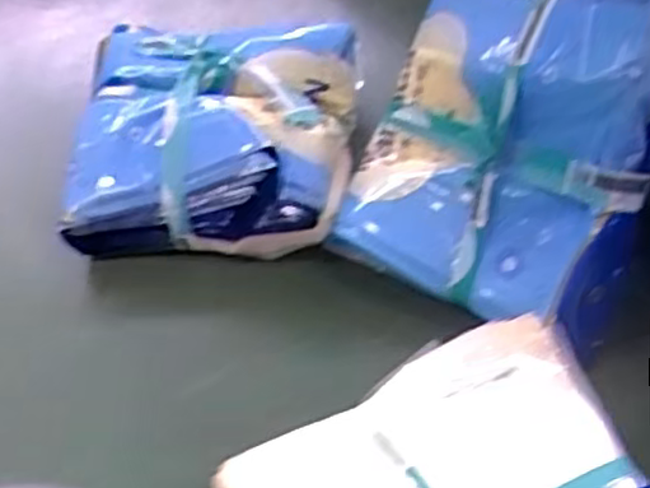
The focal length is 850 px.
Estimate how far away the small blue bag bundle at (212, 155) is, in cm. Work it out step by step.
Edges: (74, 142), (351, 140)
Physical size ≈ 22.2 cm
Size in the image = √((351 − 74)² + (142 − 140)²) = 277 px
Depth = focal length × physical size ÷ size in the image = 850 × 22.2 ÷ 277 = 68.1 cm
